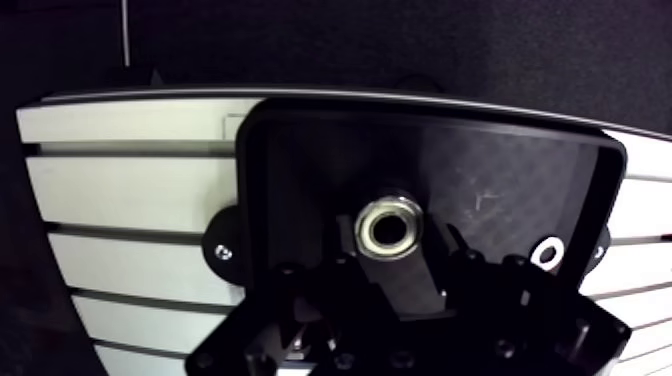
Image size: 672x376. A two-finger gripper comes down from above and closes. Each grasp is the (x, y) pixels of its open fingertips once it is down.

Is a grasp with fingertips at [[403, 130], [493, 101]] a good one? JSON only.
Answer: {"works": false, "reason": "slips"}

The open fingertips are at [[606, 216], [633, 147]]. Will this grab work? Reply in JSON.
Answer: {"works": false, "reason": "slips"}

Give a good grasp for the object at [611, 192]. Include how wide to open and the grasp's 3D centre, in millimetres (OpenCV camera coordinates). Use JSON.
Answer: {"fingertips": [[463, 148], [473, 86]], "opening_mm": 29, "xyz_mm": [66, -33, 162]}

